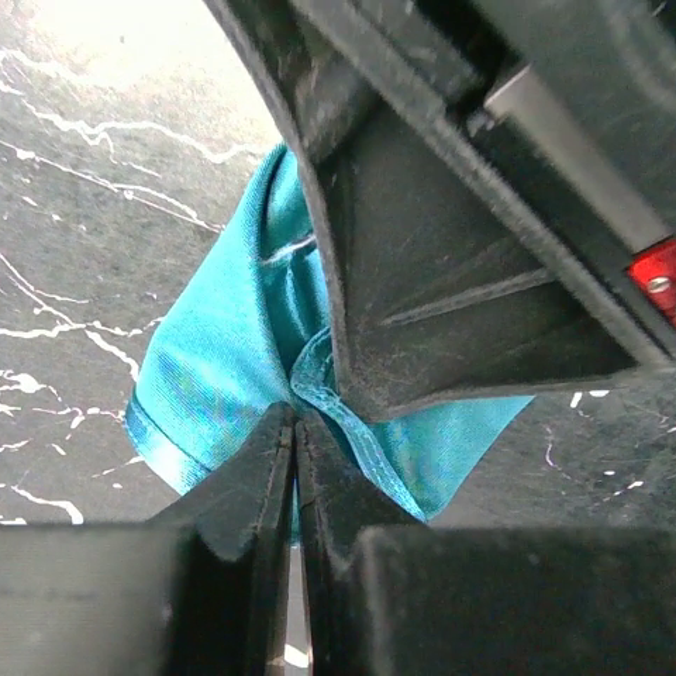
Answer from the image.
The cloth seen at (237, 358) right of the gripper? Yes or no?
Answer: no
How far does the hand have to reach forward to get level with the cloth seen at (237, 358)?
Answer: 1.0cm
